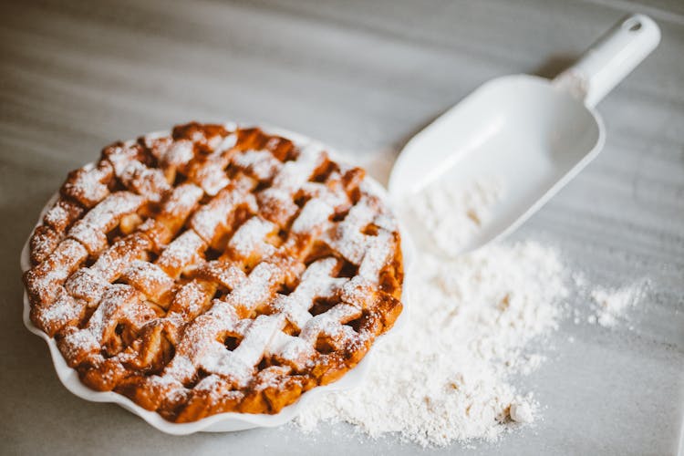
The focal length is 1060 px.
**Tell me how wide the pie is. [inches] Number only.**
9.8

**how wide would u say the white plastic scoop is
[inches] Number only.**
4.1

**Can you tell how far the pie is from the camera? [inches] Number only.**
27.1

**What is the distance between the camera and the white plastic scoop? [inches] Number only.**
35.1

